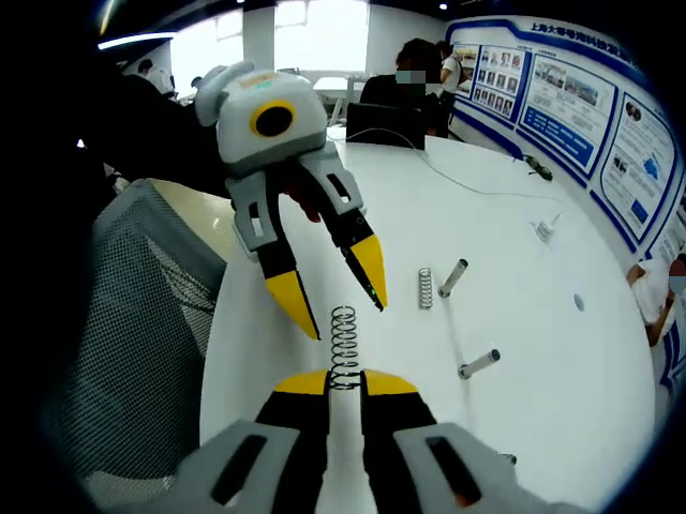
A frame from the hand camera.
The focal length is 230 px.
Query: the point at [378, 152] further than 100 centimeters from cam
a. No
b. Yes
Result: a
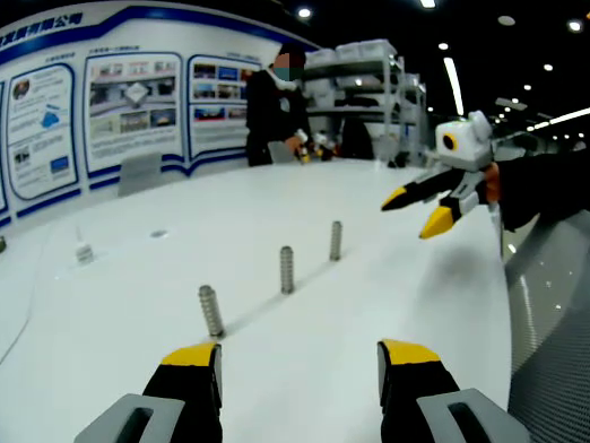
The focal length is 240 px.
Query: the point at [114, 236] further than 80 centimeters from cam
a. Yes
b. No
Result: b
